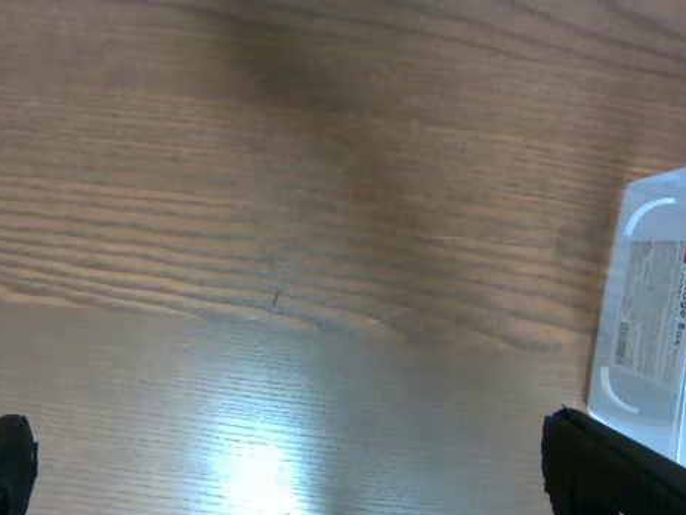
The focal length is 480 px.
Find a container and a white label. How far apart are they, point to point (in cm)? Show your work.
Container: pixel (680, 394), depth ≈ 23.8 cm
White label: pixel (664, 267), depth ≈ 26.6 cm
Gap across the image ≈ 6.5 cm
Depth gap = 26.6 - 23.8 = 2.8 cm
Total distance = √(gap across the image² + depth gap²) = √(6.5² + 2.8²) = 7.1 cm
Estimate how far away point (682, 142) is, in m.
0.322
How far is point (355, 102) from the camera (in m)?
0.313
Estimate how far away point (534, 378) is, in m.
0.326
